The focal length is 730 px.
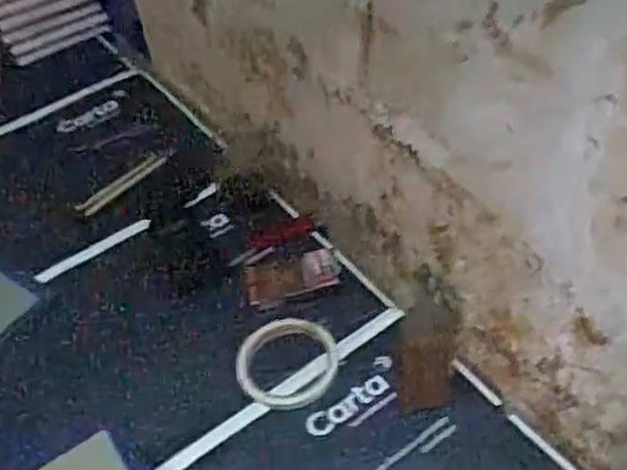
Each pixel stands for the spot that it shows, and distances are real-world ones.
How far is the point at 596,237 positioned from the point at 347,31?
31.2 centimetres

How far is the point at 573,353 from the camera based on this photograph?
21.56 inches

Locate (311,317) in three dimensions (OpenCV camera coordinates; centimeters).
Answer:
(-0.1, 8.4, 73.7)

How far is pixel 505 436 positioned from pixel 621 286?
22.2cm

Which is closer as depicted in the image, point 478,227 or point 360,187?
point 478,227

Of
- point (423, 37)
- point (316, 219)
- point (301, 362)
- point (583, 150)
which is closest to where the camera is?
point (583, 150)

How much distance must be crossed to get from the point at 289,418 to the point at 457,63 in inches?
14.06

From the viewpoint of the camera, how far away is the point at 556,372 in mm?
577

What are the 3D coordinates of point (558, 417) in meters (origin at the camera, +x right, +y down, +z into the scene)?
(0.210, 0.156, 0.609)

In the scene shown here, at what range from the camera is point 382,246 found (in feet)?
2.510

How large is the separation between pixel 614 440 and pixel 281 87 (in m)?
0.461

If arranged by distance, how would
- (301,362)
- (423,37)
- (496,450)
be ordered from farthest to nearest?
1. (301,362)
2. (496,450)
3. (423,37)

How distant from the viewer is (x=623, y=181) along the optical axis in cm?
42.3

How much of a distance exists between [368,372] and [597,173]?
13.22 inches

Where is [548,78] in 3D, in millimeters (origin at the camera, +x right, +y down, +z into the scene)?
(146, -98, 442)

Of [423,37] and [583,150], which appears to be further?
[423,37]

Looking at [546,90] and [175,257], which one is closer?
[546,90]

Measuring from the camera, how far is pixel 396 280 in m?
0.738

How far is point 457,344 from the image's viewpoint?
2.226 feet

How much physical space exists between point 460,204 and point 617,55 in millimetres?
223

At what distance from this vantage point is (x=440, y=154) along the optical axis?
57.2 centimetres

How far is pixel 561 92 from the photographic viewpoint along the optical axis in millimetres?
438

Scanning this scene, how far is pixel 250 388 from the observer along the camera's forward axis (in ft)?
2.264
